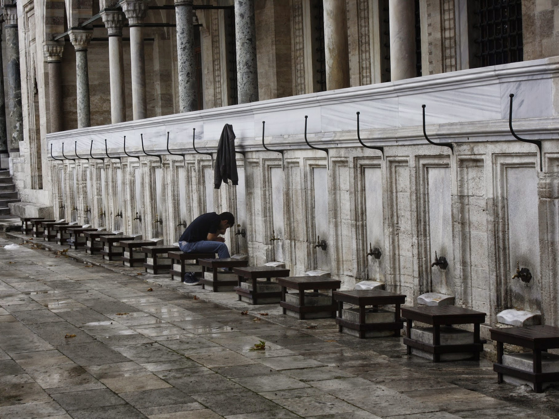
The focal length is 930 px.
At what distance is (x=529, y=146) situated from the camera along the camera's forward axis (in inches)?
306

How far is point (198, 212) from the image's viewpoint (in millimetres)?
15001

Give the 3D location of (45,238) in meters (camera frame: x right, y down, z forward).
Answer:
(-5.72, 0.70, 22.63)

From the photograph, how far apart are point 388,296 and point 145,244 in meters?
7.70

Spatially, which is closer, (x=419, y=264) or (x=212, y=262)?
(x=419, y=264)

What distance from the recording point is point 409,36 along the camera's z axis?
38.5ft

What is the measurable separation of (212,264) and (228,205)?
1.45 metres

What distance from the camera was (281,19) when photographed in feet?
70.8

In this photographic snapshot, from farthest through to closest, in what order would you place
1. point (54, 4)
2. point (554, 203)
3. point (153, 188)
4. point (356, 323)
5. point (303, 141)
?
point (54, 4) > point (153, 188) > point (303, 141) > point (356, 323) > point (554, 203)

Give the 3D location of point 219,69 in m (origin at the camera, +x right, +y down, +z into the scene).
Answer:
(-1.67, -3.90, 25.73)

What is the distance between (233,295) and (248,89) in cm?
418

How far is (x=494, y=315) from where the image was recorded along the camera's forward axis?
8.31 metres

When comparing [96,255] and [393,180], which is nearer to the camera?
[393,180]

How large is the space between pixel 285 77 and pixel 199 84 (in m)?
6.42

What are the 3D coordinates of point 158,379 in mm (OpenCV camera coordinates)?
(-987, 1386, 7553)

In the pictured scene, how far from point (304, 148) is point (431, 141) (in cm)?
293

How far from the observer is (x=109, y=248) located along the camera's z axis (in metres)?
17.4

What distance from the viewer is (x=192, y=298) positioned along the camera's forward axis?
40.0 feet

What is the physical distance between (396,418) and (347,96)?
17.1ft

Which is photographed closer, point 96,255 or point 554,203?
point 554,203

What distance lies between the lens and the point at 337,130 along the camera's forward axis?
10832 millimetres

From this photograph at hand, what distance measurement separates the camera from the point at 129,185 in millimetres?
18253

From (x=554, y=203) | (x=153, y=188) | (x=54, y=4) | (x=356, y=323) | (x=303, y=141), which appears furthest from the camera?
(x=54, y=4)
